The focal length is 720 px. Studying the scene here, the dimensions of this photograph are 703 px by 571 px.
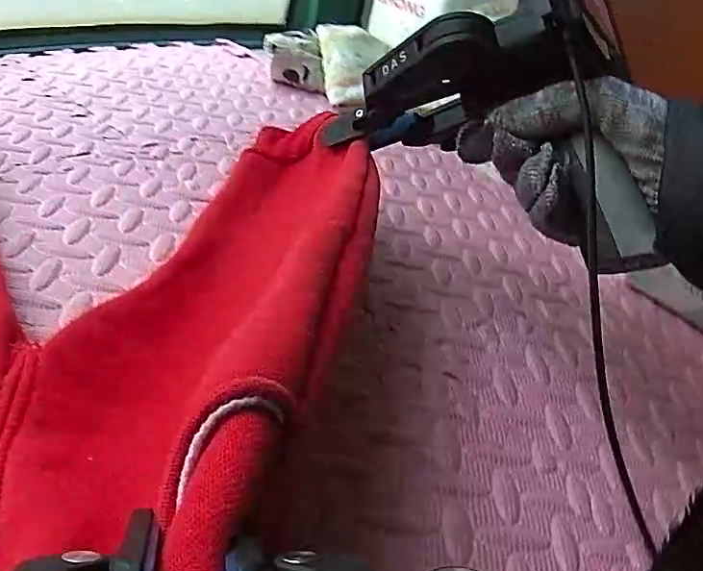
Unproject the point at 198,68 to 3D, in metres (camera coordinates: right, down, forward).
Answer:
(-0.161, -0.244, 0.760)

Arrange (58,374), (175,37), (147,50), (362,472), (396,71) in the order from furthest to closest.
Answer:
(175,37), (147,50), (396,71), (362,472), (58,374)

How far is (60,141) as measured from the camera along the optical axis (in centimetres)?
51.0

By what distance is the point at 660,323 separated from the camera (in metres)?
0.512

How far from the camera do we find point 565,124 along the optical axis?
0.341m

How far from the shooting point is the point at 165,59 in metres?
0.769

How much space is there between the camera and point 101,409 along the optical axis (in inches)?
10.34

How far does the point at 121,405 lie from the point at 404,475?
124 mm

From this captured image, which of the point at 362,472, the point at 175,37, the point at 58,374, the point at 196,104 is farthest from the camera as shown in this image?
the point at 175,37

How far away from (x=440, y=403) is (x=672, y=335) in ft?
0.812

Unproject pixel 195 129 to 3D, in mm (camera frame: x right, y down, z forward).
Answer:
(-129, -136, 595)

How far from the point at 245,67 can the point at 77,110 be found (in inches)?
10.72

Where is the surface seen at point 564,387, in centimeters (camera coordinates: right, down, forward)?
(12.5, 5.6, 40.0)

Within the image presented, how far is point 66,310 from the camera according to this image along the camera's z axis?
33.9cm

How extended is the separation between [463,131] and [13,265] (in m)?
0.259

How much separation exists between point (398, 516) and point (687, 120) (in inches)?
9.05

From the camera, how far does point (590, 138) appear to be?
1.045ft

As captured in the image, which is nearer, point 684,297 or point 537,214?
point 537,214

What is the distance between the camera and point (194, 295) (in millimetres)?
335

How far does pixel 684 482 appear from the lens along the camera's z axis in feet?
1.169

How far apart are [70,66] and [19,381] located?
0.524 m

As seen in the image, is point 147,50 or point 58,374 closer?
point 58,374

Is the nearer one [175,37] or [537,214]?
[537,214]
